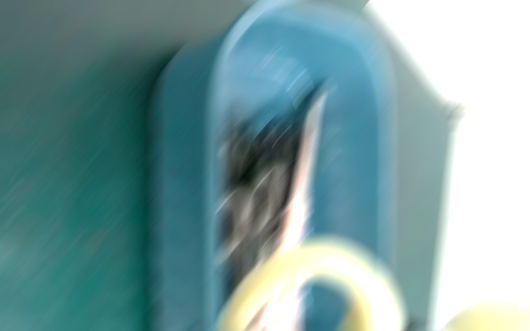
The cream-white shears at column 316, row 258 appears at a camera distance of 0.092 metres.
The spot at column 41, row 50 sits 0.156 metres from the camera.
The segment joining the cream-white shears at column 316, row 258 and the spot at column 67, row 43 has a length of 0.143 metres.
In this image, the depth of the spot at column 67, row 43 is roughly 0.164 metres.
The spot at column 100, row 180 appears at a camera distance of 0.181 metres.
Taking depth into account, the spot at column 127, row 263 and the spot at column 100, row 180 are 0.044 metres apart.
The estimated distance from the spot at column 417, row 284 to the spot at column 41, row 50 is 0.500 metres.
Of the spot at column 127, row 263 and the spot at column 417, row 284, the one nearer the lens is the spot at column 127, row 263.
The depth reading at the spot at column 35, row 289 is 0.162 metres.
